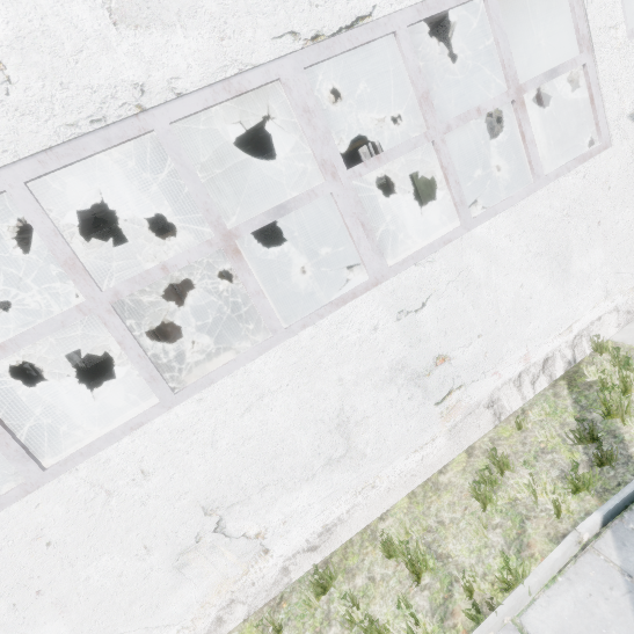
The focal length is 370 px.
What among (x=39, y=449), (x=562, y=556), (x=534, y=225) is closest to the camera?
(x=562, y=556)

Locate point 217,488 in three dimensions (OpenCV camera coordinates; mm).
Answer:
(-1069, 1861, 4096)

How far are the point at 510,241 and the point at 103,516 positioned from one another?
221 inches

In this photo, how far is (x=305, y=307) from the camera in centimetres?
1537

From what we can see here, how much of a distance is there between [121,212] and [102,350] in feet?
24.5

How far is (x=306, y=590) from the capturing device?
4394mm

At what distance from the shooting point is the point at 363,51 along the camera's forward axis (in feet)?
36.9

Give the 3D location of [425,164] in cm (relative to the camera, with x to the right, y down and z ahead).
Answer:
(414, -577, 1377)

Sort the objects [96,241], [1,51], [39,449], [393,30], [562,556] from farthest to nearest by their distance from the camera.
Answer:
[96,241]
[39,449]
[393,30]
[562,556]
[1,51]

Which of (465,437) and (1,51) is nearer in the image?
(1,51)

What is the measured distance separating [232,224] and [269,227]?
208 centimetres

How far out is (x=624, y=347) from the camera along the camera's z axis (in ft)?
17.4

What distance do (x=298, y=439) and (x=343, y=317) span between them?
151 cm

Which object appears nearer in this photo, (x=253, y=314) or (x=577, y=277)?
(x=577, y=277)

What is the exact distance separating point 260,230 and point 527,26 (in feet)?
49.5

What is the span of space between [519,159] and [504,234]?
9.67 m

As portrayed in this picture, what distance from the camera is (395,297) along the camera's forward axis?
438cm

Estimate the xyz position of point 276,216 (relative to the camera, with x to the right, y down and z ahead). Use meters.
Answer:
(-0.41, -1.04, 3.86)

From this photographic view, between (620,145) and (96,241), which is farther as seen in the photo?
(96,241)

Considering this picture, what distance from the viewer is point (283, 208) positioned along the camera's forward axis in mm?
3863

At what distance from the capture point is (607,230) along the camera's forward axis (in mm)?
5254

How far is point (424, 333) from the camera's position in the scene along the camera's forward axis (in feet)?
15.0

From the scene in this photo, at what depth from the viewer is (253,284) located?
12.8 feet
